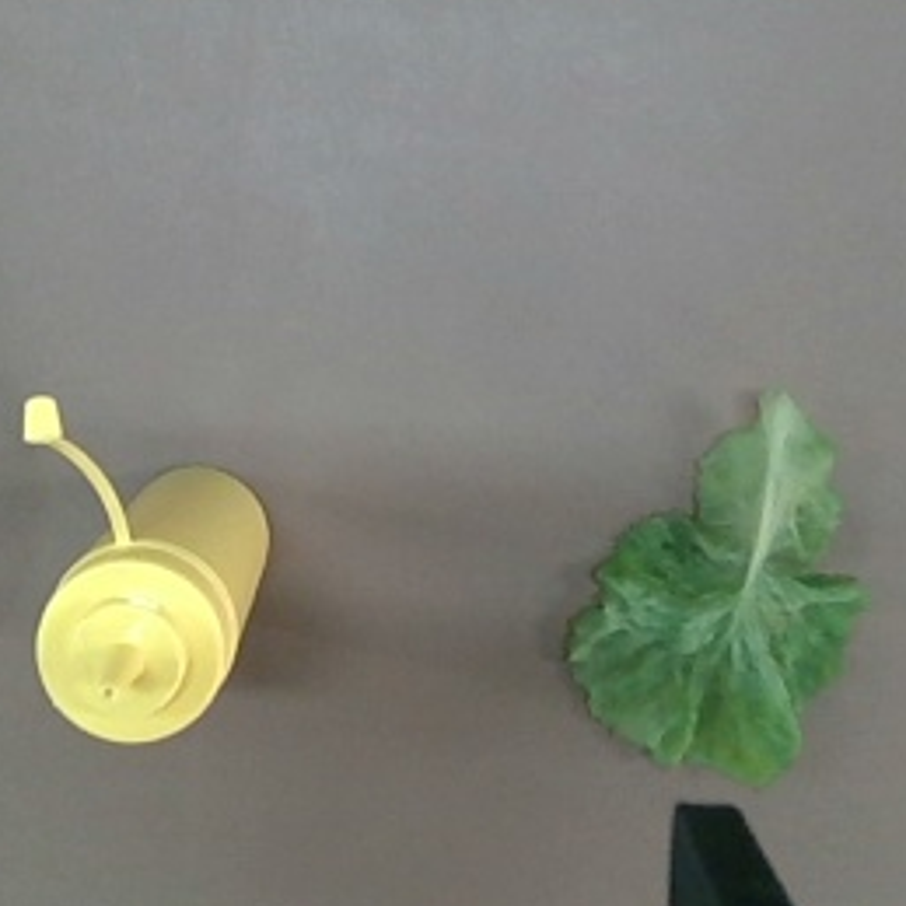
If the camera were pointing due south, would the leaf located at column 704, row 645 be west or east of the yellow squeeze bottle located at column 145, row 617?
west
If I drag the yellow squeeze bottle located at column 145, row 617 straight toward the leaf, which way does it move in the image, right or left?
right
